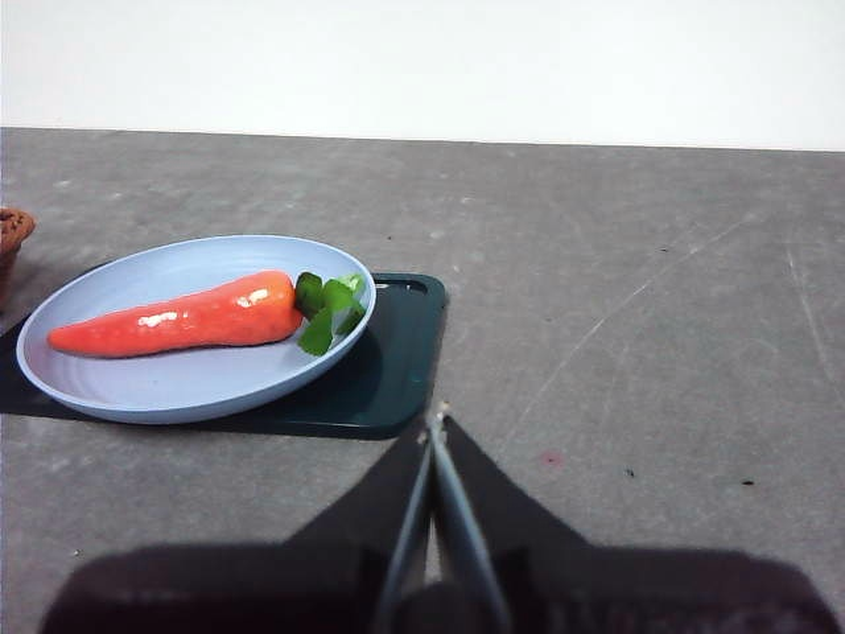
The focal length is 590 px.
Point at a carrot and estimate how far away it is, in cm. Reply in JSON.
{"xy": [247, 311], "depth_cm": 33.4}
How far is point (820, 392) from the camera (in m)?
0.33
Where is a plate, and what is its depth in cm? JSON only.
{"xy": [201, 383], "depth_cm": 32.6}
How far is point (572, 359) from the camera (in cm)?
35.2
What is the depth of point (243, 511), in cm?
26.1
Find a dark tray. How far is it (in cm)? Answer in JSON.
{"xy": [376, 390], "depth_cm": 32.4}
